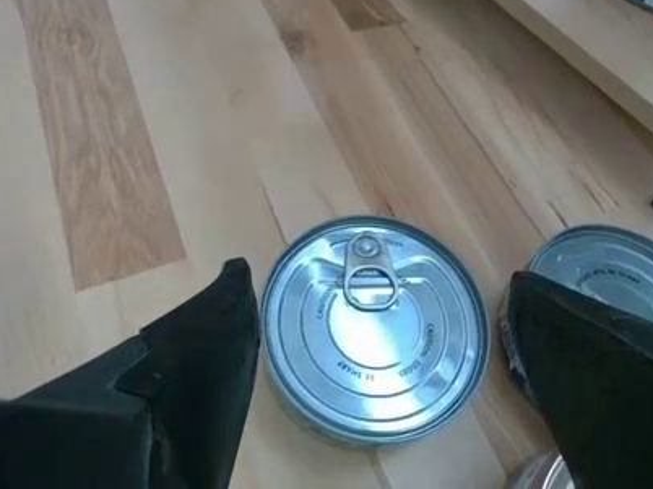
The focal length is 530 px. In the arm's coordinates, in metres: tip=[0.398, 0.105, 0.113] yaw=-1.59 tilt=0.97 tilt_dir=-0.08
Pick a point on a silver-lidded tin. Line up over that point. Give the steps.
Silver-lidded tin: at (376, 332)
Spot straight below the gripper: (349, 395)
Offset right in the picture ≈ 0.010 m
Offset up in the picture ≈ 0.023 m
Picture right, in the arm's axes = (cos(yaw), sin(yaw)) = (cos(-1.59), sin(-1.59)) = (-0.019, -1.000)
Picture up, in the arm's axes = (-sin(yaw), cos(yaw)) = (1.000, -0.019)
Move = offset right × picture right + offset up × picture up = 0.010 × (-0.019, -1.000) + 0.023 × (1.000, -0.019) = (0.023, -0.010) m
Target = tip + move = (0.398, 0.105) + (0.023, -0.010) = (0.421, 0.095) m
Length of the move = √(0.023² + (-0.010)²) = 0.025 m
Lined up before the move (within 0.02 m)? 0.025 ≥ 0.02, so no
